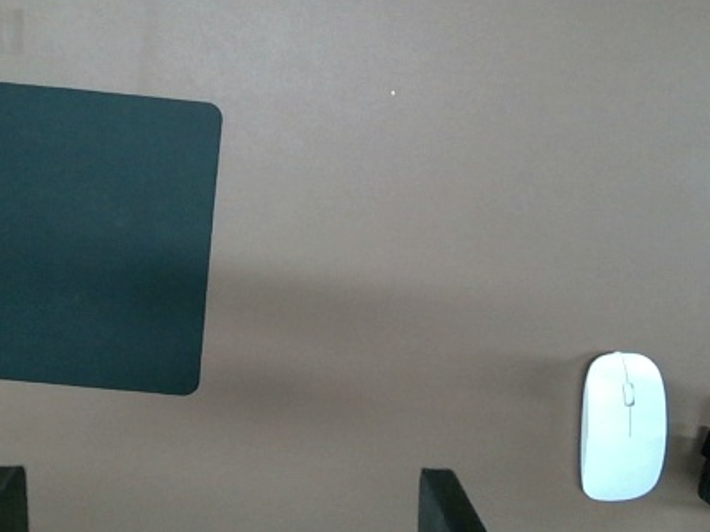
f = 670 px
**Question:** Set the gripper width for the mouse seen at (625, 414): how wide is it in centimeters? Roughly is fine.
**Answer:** Roughly 6cm.

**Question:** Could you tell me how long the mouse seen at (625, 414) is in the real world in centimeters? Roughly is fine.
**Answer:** Roughly 11cm.

